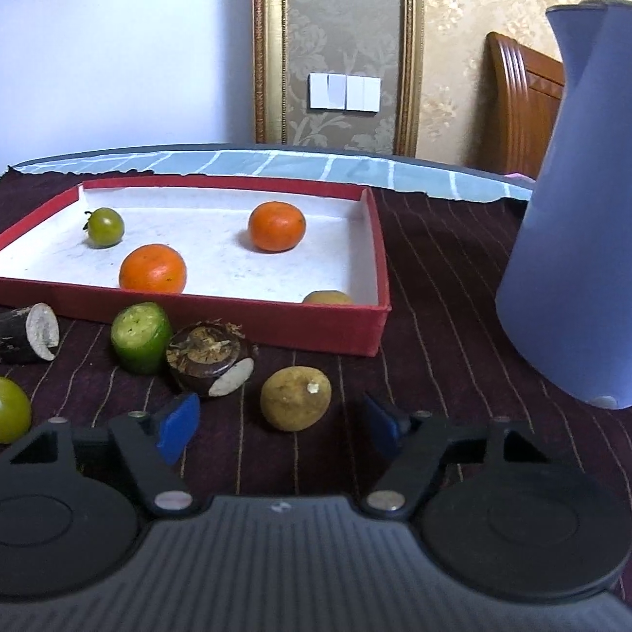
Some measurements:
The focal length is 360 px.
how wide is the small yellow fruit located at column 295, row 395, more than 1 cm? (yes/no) Yes.
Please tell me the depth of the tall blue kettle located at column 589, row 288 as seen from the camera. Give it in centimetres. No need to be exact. Around 14 cm.
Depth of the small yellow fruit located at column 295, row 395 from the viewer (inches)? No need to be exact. Around 6 in.
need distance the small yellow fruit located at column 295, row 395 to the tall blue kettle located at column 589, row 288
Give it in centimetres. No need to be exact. Around 16 cm.
